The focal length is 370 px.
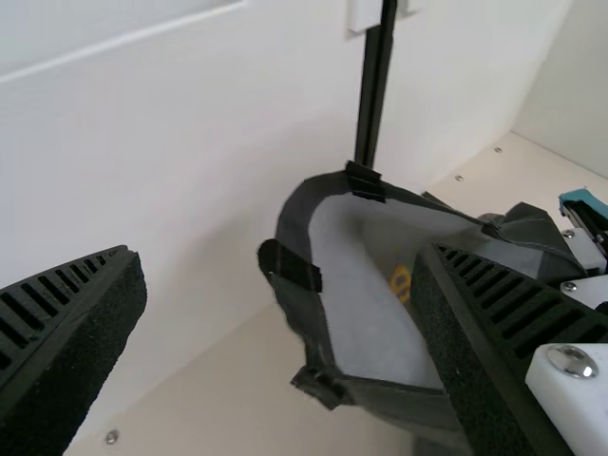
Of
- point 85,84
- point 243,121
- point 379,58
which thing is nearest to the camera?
point 85,84

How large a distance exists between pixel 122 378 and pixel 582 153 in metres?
0.877

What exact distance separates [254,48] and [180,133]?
8.7cm

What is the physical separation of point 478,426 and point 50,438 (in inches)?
3.32

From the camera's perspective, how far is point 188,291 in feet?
1.334

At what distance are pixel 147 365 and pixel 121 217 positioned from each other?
8.92 inches

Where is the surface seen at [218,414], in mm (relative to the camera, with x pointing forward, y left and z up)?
(452, 106, -236)

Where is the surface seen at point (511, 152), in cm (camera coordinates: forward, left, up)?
(76.8, -43.3, 14.6)

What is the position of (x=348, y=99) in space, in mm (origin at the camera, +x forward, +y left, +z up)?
(394, -47, 131)

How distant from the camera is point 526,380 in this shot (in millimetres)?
66

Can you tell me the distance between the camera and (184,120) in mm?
282

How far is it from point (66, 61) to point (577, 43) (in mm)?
790

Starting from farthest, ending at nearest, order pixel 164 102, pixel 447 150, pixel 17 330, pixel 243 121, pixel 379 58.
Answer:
pixel 447 150, pixel 379 58, pixel 243 121, pixel 164 102, pixel 17 330

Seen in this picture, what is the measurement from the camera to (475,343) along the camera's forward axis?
3.00 inches

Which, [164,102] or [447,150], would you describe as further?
[447,150]

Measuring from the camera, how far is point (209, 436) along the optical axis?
43.6 cm

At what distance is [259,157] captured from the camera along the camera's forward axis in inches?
14.08

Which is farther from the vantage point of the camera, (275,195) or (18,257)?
(275,195)

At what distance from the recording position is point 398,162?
0.555m

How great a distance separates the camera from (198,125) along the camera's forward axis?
0.961 feet

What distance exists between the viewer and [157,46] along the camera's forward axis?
0.780ft

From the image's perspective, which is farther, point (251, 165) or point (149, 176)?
point (251, 165)

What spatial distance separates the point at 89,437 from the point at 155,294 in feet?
0.721
